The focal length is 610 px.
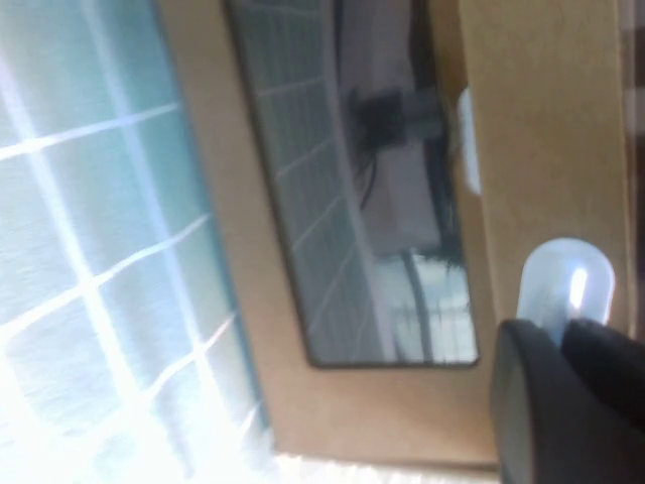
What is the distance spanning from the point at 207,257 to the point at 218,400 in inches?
2.44

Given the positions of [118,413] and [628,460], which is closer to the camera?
[628,460]

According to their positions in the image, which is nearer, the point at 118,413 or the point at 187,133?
the point at 118,413

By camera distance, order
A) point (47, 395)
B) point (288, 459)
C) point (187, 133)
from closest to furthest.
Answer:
point (47, 395), point (187, 133), point (288, 459)

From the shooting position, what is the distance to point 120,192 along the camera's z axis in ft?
0.729

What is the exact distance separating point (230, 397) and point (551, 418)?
20.9 cm

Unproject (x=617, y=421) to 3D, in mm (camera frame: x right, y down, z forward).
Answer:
(39, 22, 78)

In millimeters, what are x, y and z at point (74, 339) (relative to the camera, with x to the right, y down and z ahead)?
(-78, 30, 200)

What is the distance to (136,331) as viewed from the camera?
0.225 metres

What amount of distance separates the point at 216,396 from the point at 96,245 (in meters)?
0.089

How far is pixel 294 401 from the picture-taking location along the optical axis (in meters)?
0.274

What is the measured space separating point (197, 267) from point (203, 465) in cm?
8.2

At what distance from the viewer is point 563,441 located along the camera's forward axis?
0.074 metres

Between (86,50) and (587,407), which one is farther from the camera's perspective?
(86,50)

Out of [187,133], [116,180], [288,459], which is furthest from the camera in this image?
[288,459]

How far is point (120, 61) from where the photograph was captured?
22.7 centimetres

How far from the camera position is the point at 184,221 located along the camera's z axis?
0.828 feet

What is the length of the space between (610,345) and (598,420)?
2.6cm

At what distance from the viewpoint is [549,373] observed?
9.1 centimetres

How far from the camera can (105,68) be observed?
220 millimetres

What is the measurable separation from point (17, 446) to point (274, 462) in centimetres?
14.5

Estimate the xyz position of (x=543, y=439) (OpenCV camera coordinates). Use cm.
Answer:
(2.8, 2.3, 7.5)

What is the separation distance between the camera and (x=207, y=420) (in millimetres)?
256
